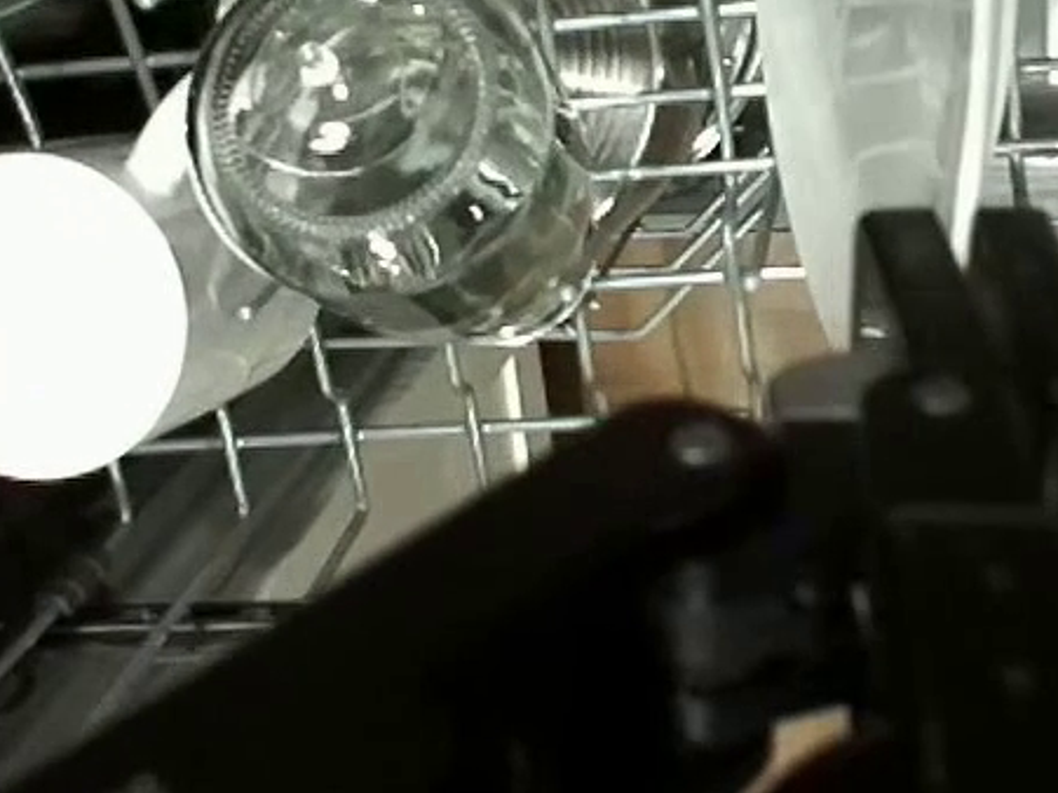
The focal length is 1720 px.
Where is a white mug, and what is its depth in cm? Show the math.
Location: (31, 317)
Opposite edges: (4, 154), (152, 437)
Apparent size = sqrt((152 - 4)^2 + (437 - 154)^2) = 319 px
Real size: about 7.8 cm
Distance from the camera = focal length * real size / apparent size = 1720 * 7.8 / 319 = 42.1 cm
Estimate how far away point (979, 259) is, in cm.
16.5
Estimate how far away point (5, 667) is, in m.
0.491
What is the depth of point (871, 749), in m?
0.090
